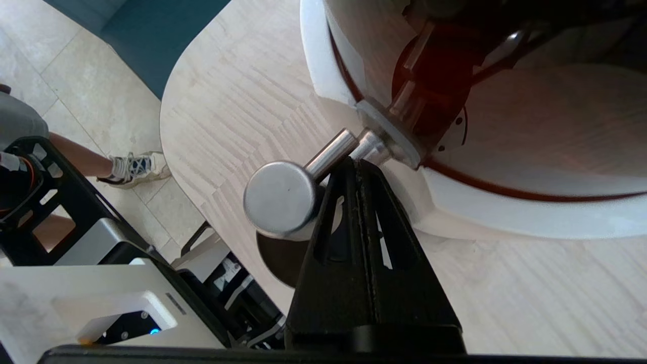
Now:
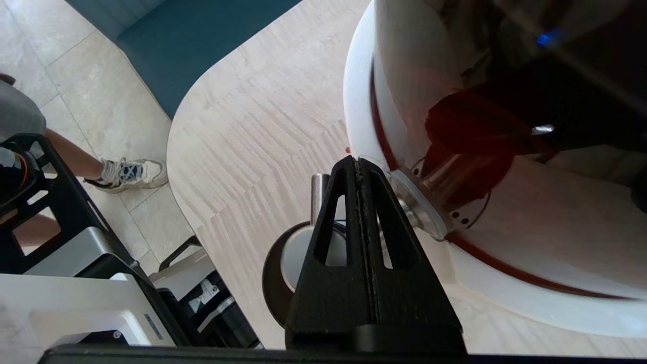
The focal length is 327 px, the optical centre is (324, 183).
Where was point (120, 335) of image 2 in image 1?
[147, 316]
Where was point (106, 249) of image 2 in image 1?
[121, 238]
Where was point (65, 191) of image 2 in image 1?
[73, 187]
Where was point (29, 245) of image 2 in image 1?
[50, 243]
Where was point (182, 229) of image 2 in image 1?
[196, 214]
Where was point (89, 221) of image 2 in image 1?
[100, 213]
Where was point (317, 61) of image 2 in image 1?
[297, 19]
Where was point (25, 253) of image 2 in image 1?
[47, 250]
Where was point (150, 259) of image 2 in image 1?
[172, 246]
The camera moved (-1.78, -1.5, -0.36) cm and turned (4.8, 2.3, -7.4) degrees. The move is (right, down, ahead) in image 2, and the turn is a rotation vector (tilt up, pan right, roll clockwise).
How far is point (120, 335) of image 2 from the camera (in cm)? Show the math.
In image 1: (147, 316)
Lens distortion: small
Without the rotation = (147, 316) rotated by (-4.8, -2.3, 7.4) degrees = (104, 326)
Shift in x = 104 - 120 = -16 px
Pixels from centre = 104 - 324 = -220 px
Depth = (focal length * move right - pixels from centre * move ahead) / shift = (327 * (-1.78) - (-220) * (-0.36)) / (-16) = (-582.06 - 79.2) / (-16) = -661.26 / (-16) = 41.3 cm
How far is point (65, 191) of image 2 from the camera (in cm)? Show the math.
In image 1: (73, 187)
Lens distortion: small
Without the rotation = (73, 187) rotated by (-4.8, -2.3, 7.4) degrees = (51, 181)
Shift in x = 51 - 65 = -14 px
Pixels from centre = 51 - 324 = -273 px
Depth = (focal length * move right - pixels from centre * move ahead) / shift = (327 * (-1.78) - (-273) * (-0.36)) / (-14) = (-582.06 - 98.28) / (-14) = -680.34 / (-14) = 48.6 cm
